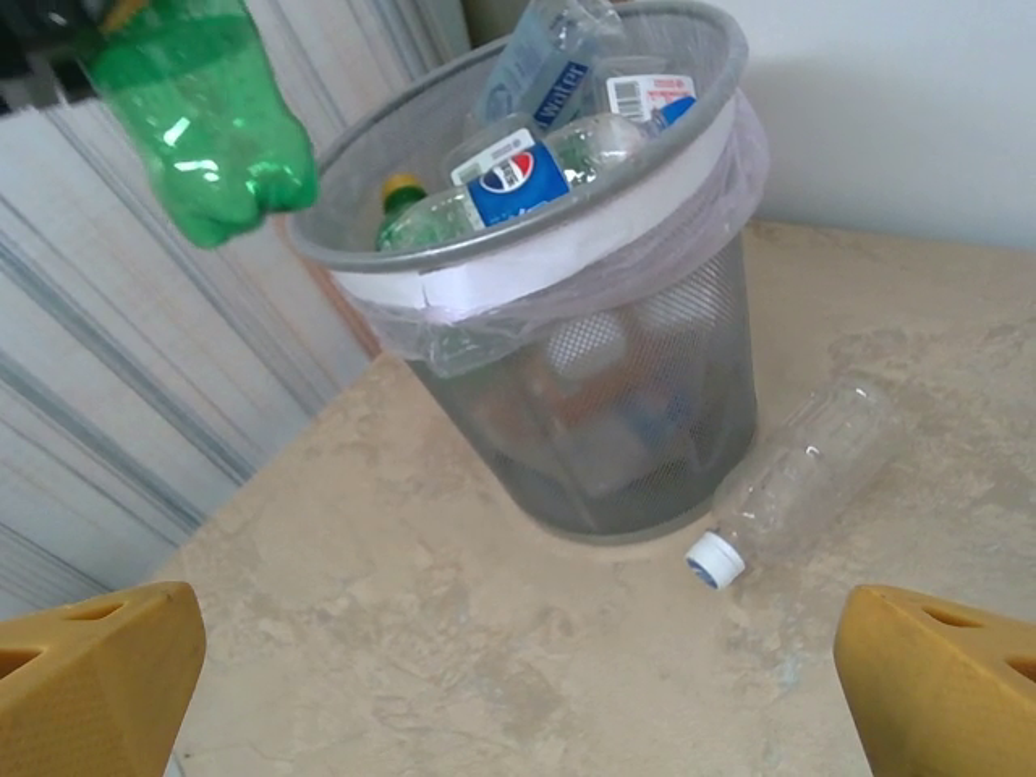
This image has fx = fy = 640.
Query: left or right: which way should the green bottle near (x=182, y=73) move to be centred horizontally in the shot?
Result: right
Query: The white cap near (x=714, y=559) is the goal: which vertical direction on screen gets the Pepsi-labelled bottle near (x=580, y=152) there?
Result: down
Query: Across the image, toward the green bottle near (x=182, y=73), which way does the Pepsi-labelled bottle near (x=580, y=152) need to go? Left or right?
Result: left
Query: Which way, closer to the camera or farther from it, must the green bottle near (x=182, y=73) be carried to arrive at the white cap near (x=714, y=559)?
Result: farther
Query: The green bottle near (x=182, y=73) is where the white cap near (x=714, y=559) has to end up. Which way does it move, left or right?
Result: left
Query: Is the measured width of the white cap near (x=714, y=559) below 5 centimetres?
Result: yes
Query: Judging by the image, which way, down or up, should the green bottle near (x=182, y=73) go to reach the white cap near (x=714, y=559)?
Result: down
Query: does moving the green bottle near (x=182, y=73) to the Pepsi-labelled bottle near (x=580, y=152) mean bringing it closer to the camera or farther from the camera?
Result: farther
